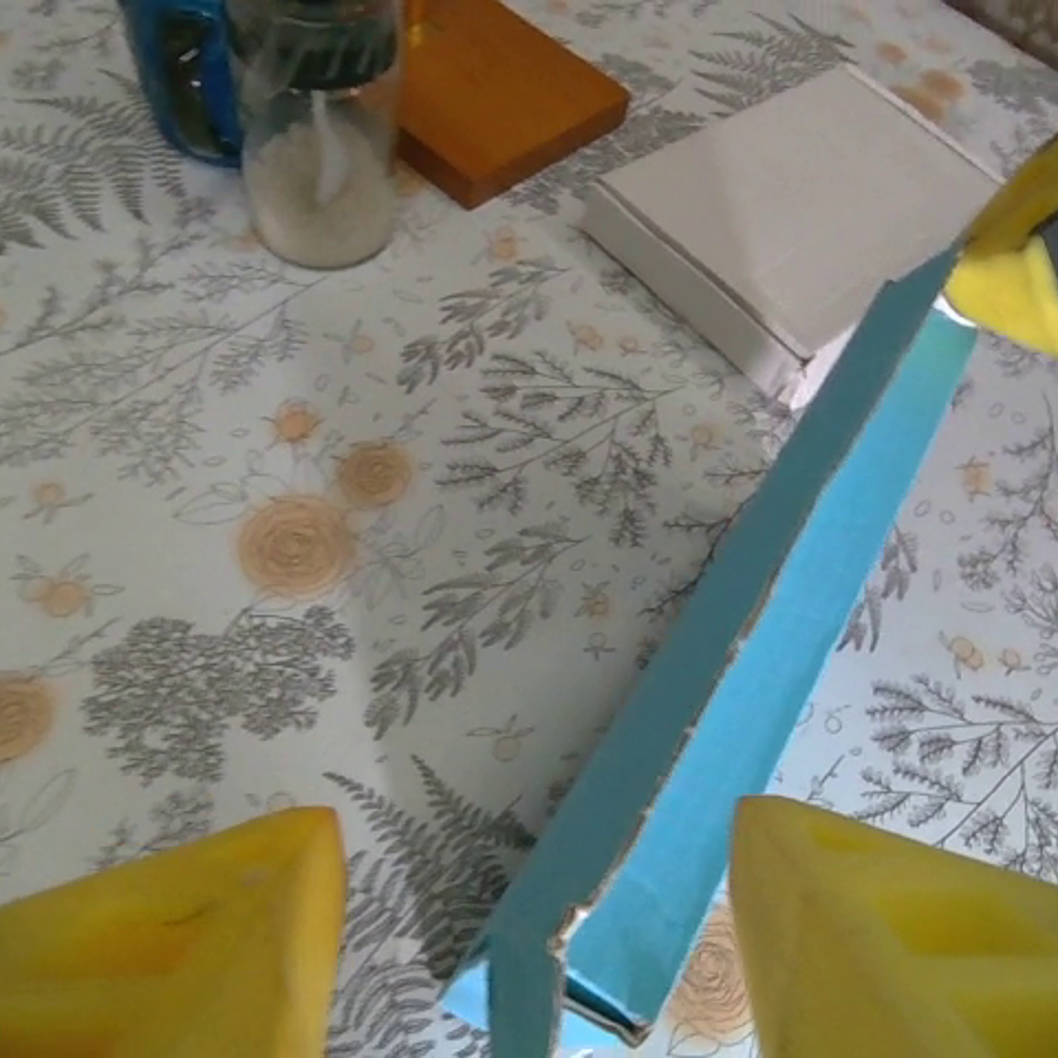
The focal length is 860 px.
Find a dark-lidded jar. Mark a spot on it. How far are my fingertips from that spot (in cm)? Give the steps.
Where the fingertips would meet: pixel (537, 844), depth ≈ 9.4 cm
Dark-lidded jar: pixel (320, 71), depth ≈ 29.8 cm
Ahead = object depth − fingertip depth = 29.8 − 9.4 = 20.4 cm
Right of the fingertips ≈ -7.2 cm
Down from the fingertips ≈ -19.5 cm
Total distance = √(ahead² + right² + down²) = √(20.4² + (-7.2)² + (-19.5)²) = 29.1 cm
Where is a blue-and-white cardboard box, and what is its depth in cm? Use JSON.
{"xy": [609, 836], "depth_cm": 13.8}
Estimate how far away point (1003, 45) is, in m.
0.58
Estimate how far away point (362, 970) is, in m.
0.25
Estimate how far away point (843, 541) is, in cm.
18.1
